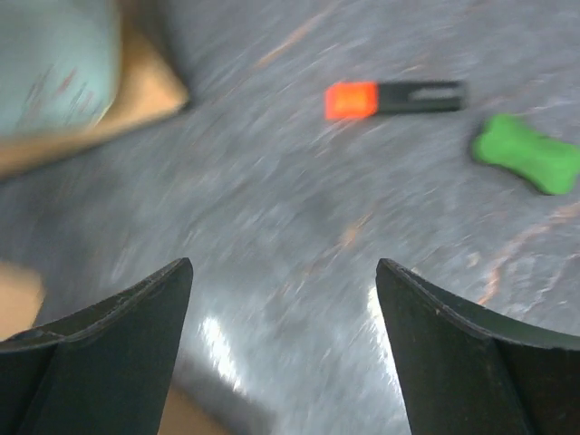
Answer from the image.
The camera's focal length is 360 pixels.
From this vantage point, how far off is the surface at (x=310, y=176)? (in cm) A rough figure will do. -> about 29 centimetres
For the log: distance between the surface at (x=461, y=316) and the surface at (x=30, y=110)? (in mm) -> about 355 millimetres
